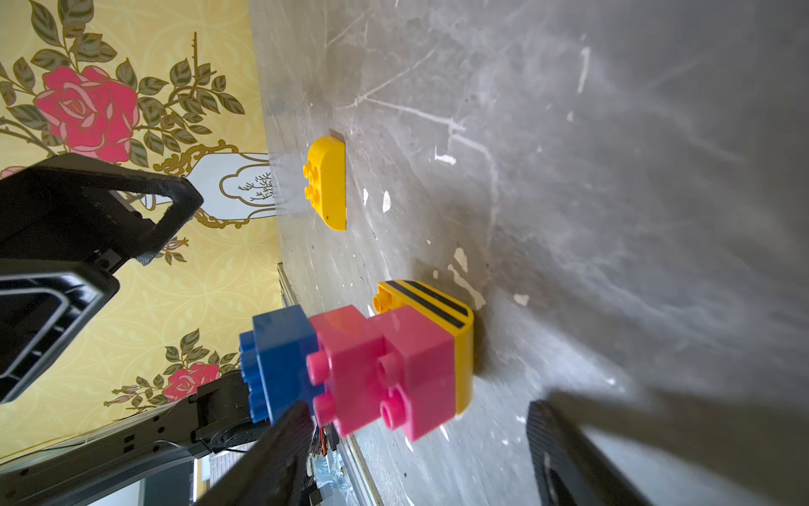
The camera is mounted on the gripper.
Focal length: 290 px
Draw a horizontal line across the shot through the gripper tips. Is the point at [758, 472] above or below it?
Below
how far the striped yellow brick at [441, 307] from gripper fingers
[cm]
About 3.9 cm
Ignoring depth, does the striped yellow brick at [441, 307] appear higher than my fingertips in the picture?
Yes
